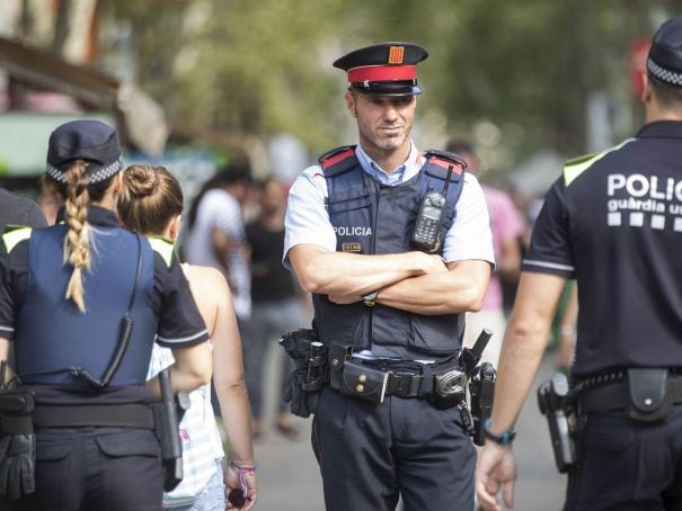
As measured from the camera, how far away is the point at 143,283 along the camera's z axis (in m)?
9.57

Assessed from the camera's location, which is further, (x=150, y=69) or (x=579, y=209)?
(x=150, y=69)

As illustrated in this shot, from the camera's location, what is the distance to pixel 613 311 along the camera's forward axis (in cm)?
969

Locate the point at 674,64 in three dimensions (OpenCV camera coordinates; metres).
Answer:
(0.98, -0.56, 9.74)

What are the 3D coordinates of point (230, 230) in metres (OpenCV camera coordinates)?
(-0.82, -0.19, 24.63)

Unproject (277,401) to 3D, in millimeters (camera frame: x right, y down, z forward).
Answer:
(-584, 1350, 30532)

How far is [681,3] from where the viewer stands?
2223 inches

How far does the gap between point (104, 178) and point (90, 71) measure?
19.7 m

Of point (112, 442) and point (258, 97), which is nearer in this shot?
point (112, 442)

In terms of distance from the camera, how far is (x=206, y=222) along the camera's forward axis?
973 inches

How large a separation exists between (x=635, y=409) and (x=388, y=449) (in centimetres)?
207

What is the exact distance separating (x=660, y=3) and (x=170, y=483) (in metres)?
52.5

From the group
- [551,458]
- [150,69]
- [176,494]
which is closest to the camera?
[176,494]

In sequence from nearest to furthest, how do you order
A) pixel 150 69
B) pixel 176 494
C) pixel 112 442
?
pixel 112 442 → pixel 176 494 → pixel 150 69

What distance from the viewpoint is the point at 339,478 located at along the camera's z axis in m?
11.5

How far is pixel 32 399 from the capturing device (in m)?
9.28

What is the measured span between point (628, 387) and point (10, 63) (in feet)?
56.5

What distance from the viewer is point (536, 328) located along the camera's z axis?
32.3 feet

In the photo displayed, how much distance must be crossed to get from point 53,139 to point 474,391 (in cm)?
270

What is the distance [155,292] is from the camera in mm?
9641

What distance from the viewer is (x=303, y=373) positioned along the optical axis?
11.7 m

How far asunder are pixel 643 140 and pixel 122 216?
242cm

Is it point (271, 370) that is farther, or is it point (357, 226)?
point (271, 370)
